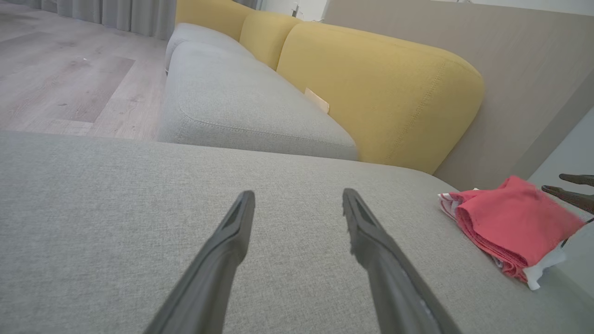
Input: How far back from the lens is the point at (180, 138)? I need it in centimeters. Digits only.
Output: 49.3
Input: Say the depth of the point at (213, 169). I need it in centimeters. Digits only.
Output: 28.2
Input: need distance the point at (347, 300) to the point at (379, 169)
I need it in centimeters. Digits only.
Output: 36.8
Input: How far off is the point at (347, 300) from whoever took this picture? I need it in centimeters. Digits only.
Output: 18.4
